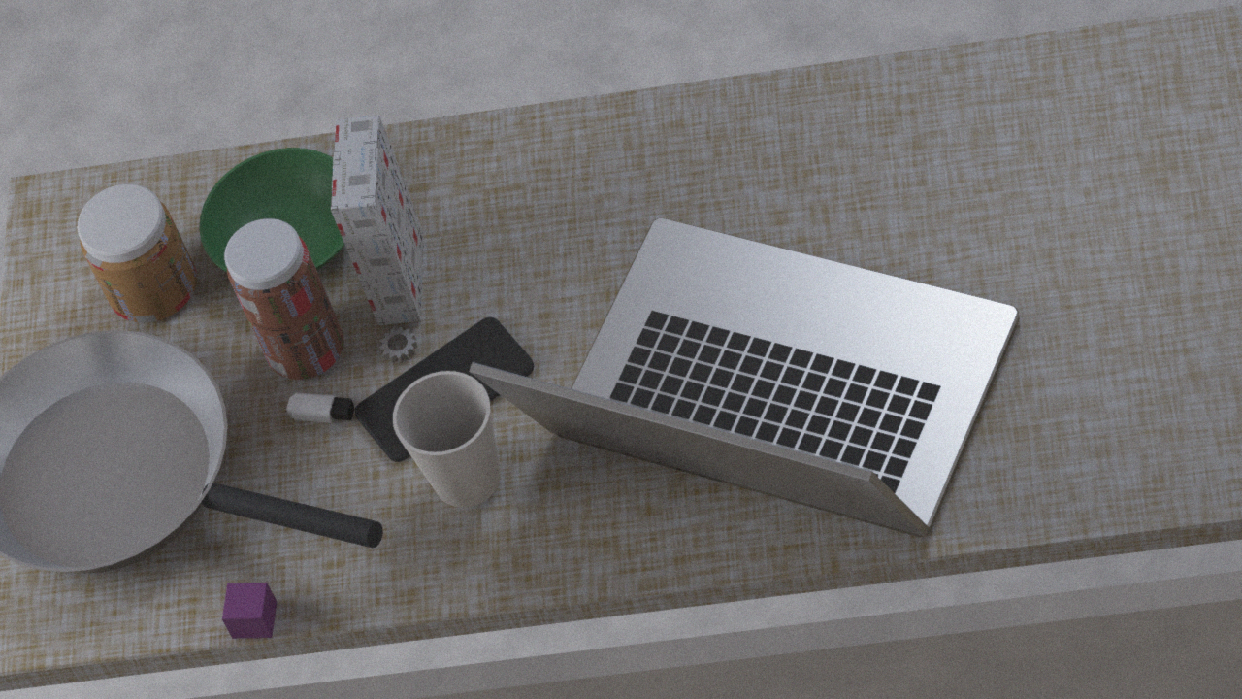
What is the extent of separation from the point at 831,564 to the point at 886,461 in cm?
9.9

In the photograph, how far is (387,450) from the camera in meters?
2.927

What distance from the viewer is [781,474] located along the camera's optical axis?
2.713 metres

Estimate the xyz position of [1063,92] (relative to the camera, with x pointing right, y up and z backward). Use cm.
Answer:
(38.6, 22.4, -302.3)

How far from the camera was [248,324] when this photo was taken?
3035mm

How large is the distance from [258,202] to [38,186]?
21.9 cm

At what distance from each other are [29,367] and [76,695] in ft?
2.571

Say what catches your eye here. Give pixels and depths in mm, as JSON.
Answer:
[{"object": "gear", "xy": [402, 352], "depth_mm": 2980}, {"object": "jar", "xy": [283, 299], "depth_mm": 2890}]

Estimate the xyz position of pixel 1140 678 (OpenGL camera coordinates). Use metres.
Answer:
(0.334, -0.211, -2.232)

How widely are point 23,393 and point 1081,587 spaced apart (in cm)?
115.5

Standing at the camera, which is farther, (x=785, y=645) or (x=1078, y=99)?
(x=1078, y=99)

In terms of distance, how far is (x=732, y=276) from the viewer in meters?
2.961

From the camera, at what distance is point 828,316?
292.1cm

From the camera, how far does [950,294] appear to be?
291.2 cm

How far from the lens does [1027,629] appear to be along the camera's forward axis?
217.3 centimetres

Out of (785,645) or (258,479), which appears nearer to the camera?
(785,645)

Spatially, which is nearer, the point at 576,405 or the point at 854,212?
the point at 576,405

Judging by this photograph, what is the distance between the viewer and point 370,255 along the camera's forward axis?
292.3 centimetres
